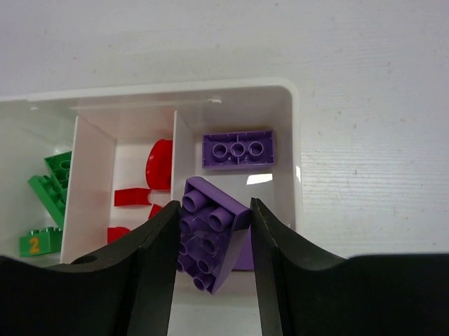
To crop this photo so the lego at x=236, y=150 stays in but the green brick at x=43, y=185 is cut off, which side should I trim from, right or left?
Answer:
left
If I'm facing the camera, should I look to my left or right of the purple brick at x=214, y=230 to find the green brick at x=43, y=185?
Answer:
right
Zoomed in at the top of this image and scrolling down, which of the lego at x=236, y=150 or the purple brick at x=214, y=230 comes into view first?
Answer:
the lego
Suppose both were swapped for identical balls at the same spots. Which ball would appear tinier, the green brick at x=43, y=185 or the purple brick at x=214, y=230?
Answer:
the green brick
